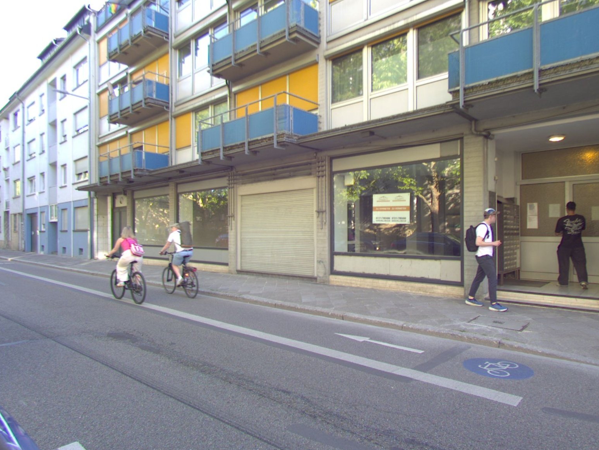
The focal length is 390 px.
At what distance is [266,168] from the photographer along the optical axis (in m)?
12.2

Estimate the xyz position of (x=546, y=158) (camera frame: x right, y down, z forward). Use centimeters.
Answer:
(588, -154, 909)

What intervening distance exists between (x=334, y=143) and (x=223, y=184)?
212 inches

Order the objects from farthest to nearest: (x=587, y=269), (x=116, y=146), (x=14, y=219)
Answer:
(x=14, y=219), (x=116, y=146), (x=587, y=269)

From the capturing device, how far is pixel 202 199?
702 inches

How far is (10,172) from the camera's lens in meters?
35.4

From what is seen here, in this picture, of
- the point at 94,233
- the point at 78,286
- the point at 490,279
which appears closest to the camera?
the point at 490,279

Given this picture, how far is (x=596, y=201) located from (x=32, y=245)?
36.8 metres

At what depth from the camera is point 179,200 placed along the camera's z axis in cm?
1598

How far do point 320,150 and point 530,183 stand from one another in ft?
17.3

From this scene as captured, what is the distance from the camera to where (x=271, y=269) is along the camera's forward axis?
12053 mm

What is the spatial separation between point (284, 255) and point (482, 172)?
19.8 feet

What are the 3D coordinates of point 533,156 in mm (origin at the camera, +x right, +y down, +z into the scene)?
(5673, -1600, 9239)

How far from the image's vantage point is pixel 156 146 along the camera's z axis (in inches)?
675

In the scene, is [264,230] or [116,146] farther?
[116,146]

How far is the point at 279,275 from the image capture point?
11692 mm

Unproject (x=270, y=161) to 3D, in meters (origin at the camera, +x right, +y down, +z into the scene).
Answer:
(-0.88, -1.89, 11.89)

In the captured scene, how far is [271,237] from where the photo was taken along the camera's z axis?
475 inches

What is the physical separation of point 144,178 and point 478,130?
12590 millimetres

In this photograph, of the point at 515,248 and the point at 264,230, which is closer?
the point at 515,248

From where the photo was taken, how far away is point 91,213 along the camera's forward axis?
21.9 m

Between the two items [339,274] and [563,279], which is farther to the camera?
[339,274]

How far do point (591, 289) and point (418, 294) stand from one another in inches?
130
